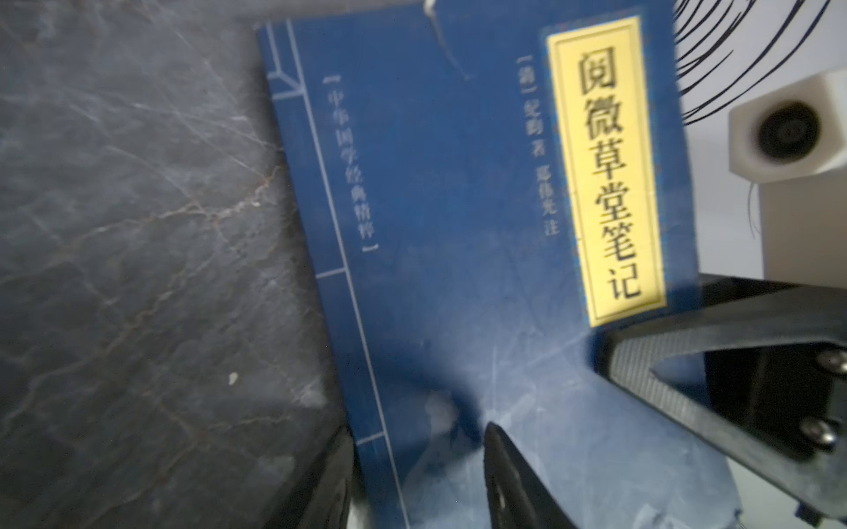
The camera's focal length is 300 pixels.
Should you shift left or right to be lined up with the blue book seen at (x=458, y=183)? Right, no doubt.
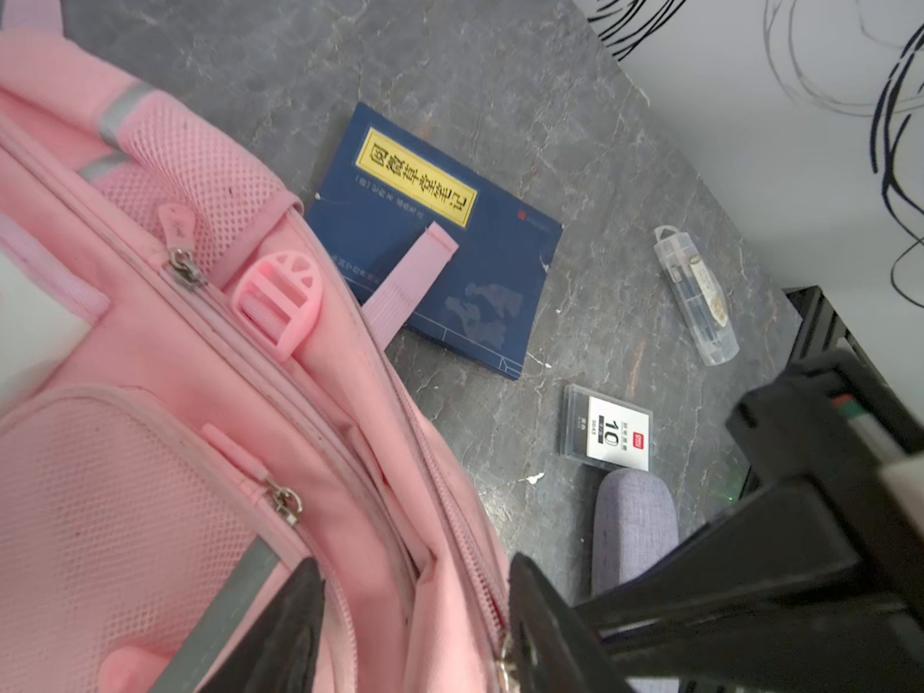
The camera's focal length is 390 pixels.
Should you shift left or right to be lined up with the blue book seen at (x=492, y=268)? Right, no doubt.
